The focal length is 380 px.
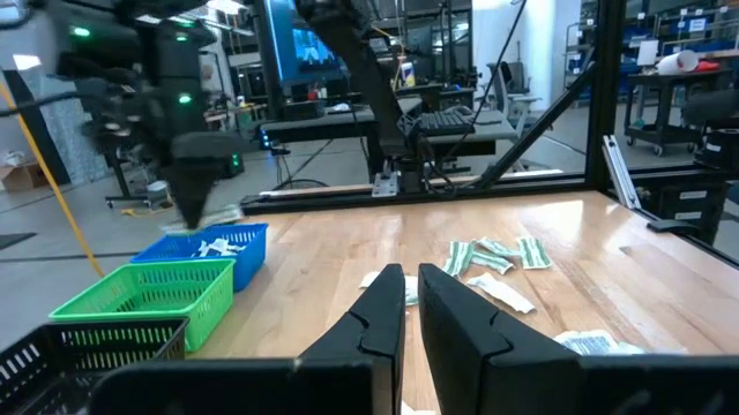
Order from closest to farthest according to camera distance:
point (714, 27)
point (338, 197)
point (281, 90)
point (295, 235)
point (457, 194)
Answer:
point (295, 235) → point (457, 194) → point (338, 197) → point (281, 90) → point (714, 27)

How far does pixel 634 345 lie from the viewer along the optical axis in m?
0.326

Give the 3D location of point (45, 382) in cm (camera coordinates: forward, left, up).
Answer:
(34.6, 30.6, -16.0)

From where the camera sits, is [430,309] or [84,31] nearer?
[430,309]

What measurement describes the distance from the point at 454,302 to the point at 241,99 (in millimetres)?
4050

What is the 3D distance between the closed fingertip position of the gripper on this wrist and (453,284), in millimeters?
23

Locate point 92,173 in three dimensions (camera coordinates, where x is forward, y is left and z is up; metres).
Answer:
(4.005, 3.029, 0.412)

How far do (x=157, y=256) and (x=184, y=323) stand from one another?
0.762ft

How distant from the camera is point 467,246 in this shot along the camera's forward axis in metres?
0.538

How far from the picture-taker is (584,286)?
421 mm

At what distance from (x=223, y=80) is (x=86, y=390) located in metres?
3.823

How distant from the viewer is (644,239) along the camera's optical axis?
1.694 feet

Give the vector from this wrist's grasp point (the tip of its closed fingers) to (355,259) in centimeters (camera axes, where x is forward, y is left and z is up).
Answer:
(43.4, 3.6, -5.1)

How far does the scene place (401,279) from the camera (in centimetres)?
9.2

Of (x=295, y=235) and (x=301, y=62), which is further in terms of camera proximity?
(x=301, y=62)

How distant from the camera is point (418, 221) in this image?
0.663 metres

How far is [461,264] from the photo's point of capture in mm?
491

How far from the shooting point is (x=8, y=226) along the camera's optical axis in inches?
132.87

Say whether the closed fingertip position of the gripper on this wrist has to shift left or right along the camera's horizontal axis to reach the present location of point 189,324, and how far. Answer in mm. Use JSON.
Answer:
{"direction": "left", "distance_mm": 181}

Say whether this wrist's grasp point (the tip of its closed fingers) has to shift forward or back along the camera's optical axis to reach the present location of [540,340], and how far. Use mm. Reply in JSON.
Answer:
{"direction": "back", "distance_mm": 48}

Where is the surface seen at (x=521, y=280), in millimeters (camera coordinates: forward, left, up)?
(447, -178, -83)

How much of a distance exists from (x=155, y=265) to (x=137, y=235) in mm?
2662

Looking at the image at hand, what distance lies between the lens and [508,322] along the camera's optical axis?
0.068 m

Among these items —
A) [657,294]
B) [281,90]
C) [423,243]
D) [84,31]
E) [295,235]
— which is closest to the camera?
[84,31]

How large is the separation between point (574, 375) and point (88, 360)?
1.500 feet

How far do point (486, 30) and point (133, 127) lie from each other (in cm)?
355.7

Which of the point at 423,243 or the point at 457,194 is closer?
the point at 423,243
